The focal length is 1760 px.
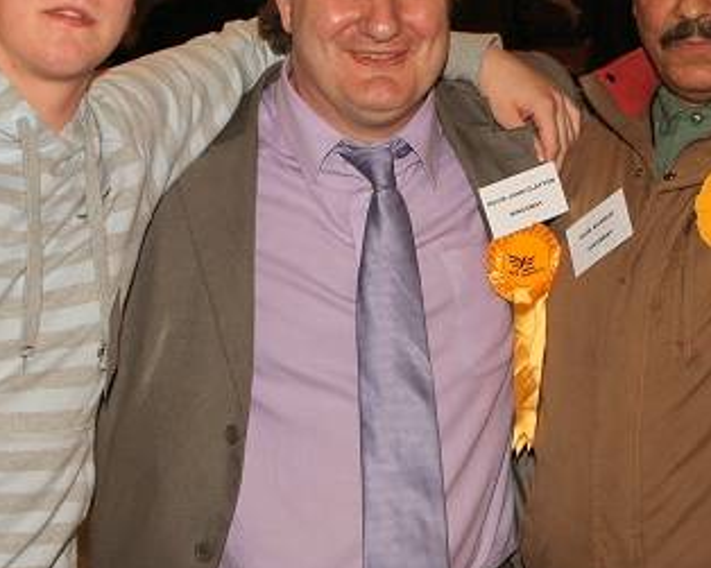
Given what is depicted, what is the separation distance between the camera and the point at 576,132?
2581mm

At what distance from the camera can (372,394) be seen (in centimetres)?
234

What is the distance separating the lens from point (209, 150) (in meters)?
2.43

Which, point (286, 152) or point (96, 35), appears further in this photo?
point (286, 152)

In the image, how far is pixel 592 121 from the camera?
262 centimetres

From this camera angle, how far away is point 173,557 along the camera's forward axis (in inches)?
90.5

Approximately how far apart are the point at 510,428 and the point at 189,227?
0.55 metres

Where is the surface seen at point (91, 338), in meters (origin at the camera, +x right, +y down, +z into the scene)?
(-0.30, 0.06, 2.03)

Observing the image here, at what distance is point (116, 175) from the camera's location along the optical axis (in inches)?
87.1

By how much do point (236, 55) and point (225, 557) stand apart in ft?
2.49

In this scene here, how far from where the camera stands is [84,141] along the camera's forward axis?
212 centimetres

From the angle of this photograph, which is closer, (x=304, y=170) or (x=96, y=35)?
(x=96, y=35)

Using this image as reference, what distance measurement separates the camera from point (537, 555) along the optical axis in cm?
245

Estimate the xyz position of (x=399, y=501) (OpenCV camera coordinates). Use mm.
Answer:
(58, 285, 2329)

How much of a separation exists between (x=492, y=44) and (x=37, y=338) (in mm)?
1031

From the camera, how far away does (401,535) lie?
7.62 feet

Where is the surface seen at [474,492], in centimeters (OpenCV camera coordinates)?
(16, 29, 244)

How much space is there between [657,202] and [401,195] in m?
0.36

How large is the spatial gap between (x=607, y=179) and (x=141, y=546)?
2.68 ft

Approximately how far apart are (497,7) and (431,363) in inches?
428

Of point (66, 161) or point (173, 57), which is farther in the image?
point (173, 57)
